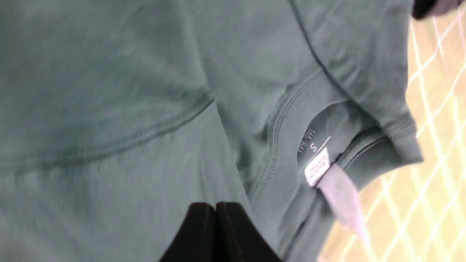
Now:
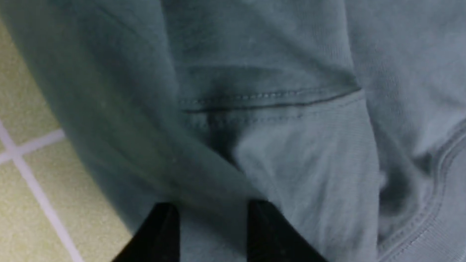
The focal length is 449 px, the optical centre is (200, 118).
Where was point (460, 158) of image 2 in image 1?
[285, 120]
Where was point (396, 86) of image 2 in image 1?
[238, 82]
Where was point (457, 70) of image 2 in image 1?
[272, 62]
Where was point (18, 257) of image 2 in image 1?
out of view
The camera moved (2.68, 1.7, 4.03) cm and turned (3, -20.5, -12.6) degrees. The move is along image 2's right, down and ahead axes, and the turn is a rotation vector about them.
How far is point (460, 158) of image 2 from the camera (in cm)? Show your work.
Same point in image 1: (285, 120)
Lens distortion: small
Without the rotation = (285, 120) rotated by (-3, 20.5, 12.6) degrees = (465, 187)
Parallax in y = 187 - 158 = 29 px
Pixels from centre = 187 - 118 = 69 px
Depth = (focal length · move down - pixels from centre · move ahead) / parallax = (449 · 1.7 - 69 · 4.03) / 29 = (763.3 - 278.07) / 29 = 485.23 / 29 = 16.7 cm
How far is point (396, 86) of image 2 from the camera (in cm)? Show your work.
Same point in image 1: (238, 82)
Lens distortion: small
Without the rotation = (238, 82) rotated by (-3, 20.5, 12.6) degrees = (416, 132)
Parallax in y = 132 - 86 = 46 px
Pixels from centre = 132 - 118 = 14 px
Depth = (focal length · move down - pixels from centre · move ahead) / parallax = (449 · 1.7 - 14 · 4.03) / 46 = (763.3 - 56.42) / 46 = 706.88 / 46 = 15.4 cm
